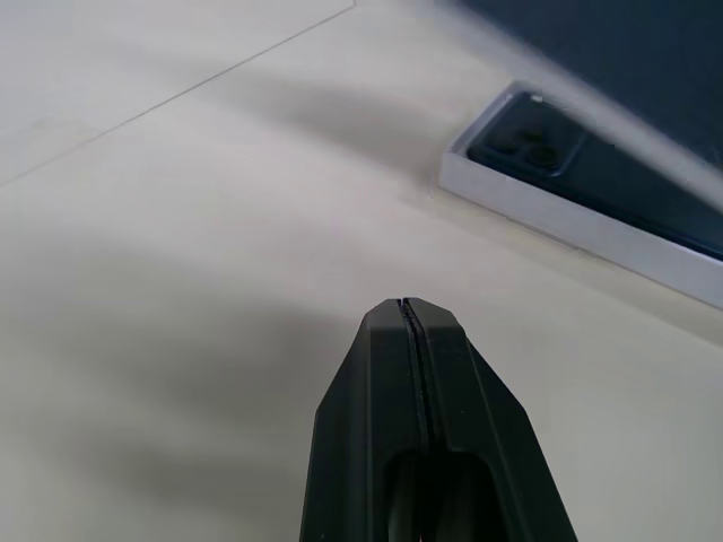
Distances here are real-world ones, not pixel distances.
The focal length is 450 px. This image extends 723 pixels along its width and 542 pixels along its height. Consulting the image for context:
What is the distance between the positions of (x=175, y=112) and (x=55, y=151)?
6.5 centimetres

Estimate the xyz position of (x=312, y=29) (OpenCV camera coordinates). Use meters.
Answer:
(-0.036, -0.177, 0.320)

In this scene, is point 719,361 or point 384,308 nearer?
point 384,308

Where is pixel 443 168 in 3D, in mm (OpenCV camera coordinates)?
(38, -49, 209)

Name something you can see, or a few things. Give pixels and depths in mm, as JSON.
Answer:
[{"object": "shallow white cardboard box", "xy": [588, 227], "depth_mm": 185}]

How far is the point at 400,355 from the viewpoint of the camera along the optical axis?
0.230 feet

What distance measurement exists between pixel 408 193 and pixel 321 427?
164mm

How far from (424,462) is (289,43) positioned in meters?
0.313

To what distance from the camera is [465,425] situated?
0.060 meters

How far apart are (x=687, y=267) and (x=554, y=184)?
2.36 inches

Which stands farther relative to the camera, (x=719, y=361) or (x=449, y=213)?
(x=449, y=213)

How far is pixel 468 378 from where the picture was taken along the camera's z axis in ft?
0.219

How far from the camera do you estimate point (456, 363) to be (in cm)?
6.9

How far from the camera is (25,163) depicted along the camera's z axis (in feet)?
0.731

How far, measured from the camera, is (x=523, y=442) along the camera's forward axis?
0.061 m

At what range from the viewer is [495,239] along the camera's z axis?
0.643 ft

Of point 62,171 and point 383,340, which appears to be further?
point 62,171

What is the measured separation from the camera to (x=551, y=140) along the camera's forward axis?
0.201 meters
